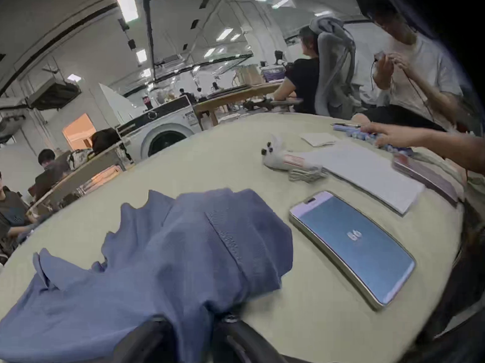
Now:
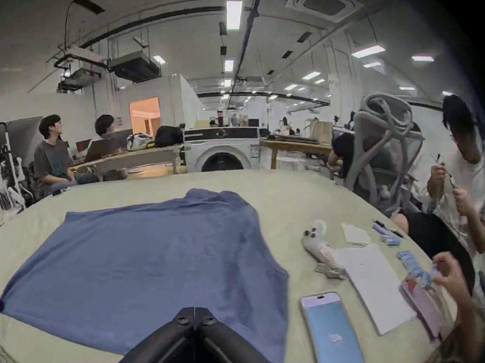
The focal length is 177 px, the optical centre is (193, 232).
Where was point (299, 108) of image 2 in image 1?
[225, 69]
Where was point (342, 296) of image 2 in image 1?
[334, 191]
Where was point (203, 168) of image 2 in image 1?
[149, 154]
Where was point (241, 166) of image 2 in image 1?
[184, 136]
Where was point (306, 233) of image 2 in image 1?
[264, 152]
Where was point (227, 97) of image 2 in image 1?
[152, 86]
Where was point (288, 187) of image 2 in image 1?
[234, 132]
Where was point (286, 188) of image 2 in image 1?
[232, 133]
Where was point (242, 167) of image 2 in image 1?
[185, 136]
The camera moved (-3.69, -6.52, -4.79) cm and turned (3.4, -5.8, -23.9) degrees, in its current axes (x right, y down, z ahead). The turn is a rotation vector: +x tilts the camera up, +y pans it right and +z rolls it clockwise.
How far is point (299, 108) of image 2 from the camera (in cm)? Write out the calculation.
Same point in image 1: (225, 69)
Lens distortion: too large to triangulate
Depth by eye ≈ 526.7 cm
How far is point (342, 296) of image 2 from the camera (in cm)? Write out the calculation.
Same point in image 1: (334, 191)
Lens distortion: too large to triangulate
Depth by eye ≈ 21.3 cm
